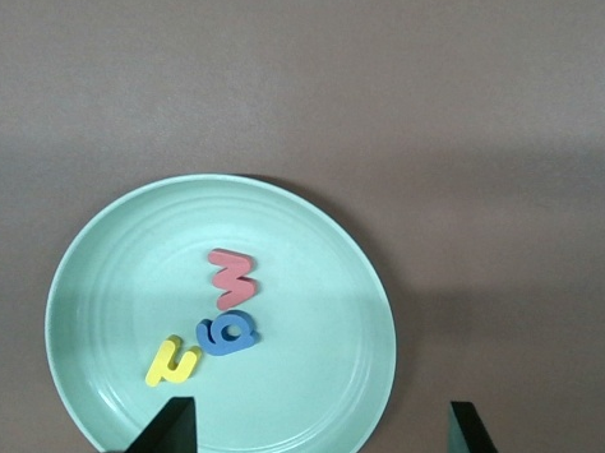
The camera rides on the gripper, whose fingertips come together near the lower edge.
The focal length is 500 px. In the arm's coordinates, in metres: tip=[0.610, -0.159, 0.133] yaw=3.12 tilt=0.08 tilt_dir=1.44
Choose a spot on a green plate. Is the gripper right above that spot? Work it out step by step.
Green plate: at (326, 314)
Where the gripper would land: (338, 310)
Offset right in the image ≈ -0.007 m
Offset up in the image ≈ -0.002 m
Image right, in the arm's axes = (cos(yaw), sin(yaw)) = (cos(3.12), sin(3.12)) = (-1.000, 0.022)
Image up, in the arm's axes = (-sin(yaw), cos(yaw)) = (-0.022, -1.000)
Move = offset right · image right + offset up · image up = -0.007 · (-1.000, 0.022) + (-0.002) · (-0.022, -1.000) = (0.007, 0.002) m
Target = tip + move = (0.610, -0.159) + (0.007, 0.002) = (0.617, -0.157) m
Distance to move = √(0.007² + 0.002²) = 0.007 m
Lined up (within 0.02 m)? 0.007 < 0.02, so yes
